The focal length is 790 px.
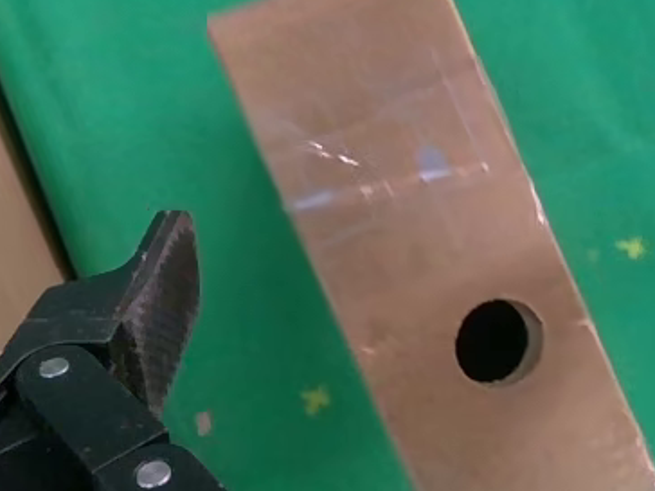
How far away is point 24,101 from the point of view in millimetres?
363

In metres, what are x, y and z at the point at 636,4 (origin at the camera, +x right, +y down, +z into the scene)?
(0.158, -0.123, 0.381)

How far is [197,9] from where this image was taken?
0.37 metres

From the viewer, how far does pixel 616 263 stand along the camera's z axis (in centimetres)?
40.2

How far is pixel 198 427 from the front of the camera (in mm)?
400

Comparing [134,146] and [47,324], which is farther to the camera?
[134,146]

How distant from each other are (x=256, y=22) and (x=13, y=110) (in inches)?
9.75

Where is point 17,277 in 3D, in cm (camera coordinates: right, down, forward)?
(-11.7, 1.2, 30.9)

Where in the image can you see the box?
(405, 184)

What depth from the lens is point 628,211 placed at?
1.304 ft

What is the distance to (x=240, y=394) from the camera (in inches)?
15.67

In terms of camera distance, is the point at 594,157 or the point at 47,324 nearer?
the point at 47,324

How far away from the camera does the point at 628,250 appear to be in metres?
0.40

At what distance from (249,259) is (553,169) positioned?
160mm

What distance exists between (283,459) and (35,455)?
30.6 cm

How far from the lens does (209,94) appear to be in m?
0.38
